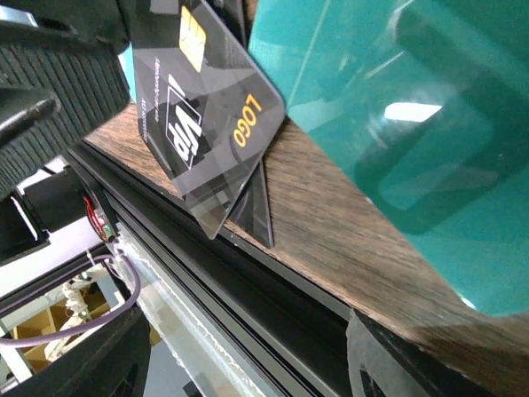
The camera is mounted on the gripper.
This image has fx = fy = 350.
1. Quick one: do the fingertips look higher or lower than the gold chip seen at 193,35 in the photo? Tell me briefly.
The fingertips are lower in the photo.
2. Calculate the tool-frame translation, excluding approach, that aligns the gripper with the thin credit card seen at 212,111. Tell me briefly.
Move 0.9 cm left and 5.6 cm up.
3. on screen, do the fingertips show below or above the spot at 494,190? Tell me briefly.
The fingertips appear below the spot at 494,190 in the image.
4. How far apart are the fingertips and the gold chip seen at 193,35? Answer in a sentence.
The Euclidean distance from the gripper fingertips to the gold chip seen at 193,35 is 7.5 cm.
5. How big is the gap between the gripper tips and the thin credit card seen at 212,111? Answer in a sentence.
From the fingertips, the distance to the thin credit card seen at 212,111 comes to 5.9 cm.
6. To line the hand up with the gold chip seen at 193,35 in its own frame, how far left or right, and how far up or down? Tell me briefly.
Go 1.2 cm left and 7.3 cm up.
